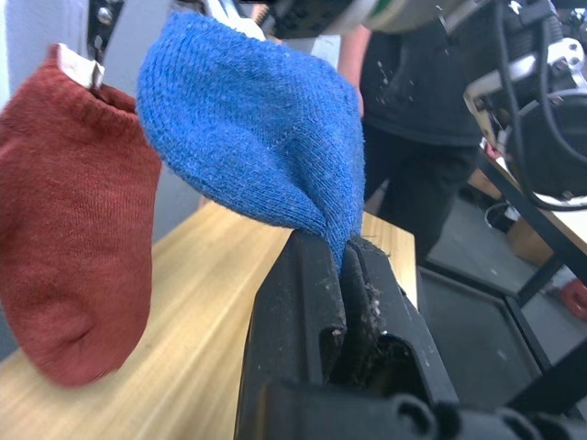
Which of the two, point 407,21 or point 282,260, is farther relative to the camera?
point 407,21

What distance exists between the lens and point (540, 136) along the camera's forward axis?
0.209 metres

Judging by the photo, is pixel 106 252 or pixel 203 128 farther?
pixel 106 252

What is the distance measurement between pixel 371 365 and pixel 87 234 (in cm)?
17.9

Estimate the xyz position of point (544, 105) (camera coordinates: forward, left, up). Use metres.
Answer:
(0.204, -0.143, 0.063)

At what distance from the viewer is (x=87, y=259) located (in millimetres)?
195

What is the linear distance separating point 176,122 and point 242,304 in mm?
289

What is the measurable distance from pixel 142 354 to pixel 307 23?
26.6cm

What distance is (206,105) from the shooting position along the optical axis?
0.304 feet

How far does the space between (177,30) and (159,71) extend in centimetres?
1.5

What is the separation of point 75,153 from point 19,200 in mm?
35

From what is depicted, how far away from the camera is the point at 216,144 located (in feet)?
0.303

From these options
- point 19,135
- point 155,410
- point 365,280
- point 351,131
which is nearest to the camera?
point 365,280

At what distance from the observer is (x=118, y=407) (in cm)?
24.4

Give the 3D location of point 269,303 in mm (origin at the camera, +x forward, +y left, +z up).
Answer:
(66, 5, -16)

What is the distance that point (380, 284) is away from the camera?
0.235ft

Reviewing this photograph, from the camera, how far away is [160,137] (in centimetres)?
8.6

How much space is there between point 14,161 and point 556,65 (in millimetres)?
289

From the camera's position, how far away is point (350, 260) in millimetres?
82

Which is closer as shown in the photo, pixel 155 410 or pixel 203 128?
pixel 203 128

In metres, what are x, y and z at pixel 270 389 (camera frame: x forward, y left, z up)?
(0.049, 0.003, -0.024)

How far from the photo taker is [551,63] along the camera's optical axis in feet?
0.671

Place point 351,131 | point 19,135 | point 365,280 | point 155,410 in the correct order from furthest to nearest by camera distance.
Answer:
1. point 155,410
2. point 19,135
3. point 351,131
4. point 365,280
